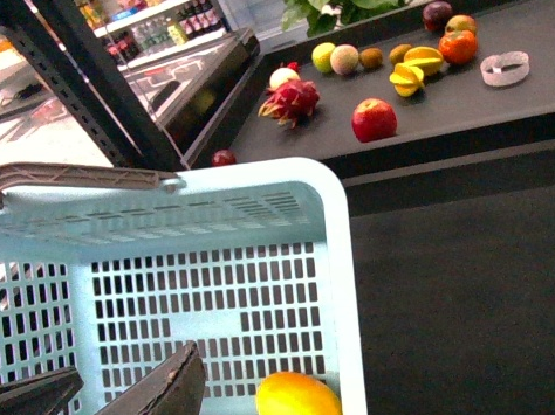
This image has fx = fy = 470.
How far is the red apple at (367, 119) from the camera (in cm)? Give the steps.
Actual span ≈ 9.6 cm
Endpoints: (351, 124), (394, 113)
Span in the image = √((394 − 351)² + (124 − 113)²) = 44 px
Distance = focal length × actual span ÷ span in the image = 470 × 9.6 ÷ 44 = 102.5 cm
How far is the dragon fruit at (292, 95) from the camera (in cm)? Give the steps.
Actual span ≈ 13.0 cm
Endpoints: (280, 124), (300, 79)
Span in the image = √((300 − 280)² + (124 − 79)²) = 49 px
Distance = focal length × actual span ÷ span in the image = 470 × 13.0 ÷ 49 = 124.7 cm
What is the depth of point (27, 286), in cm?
51.0
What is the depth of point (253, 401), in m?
0.541
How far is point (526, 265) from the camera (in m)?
0.625
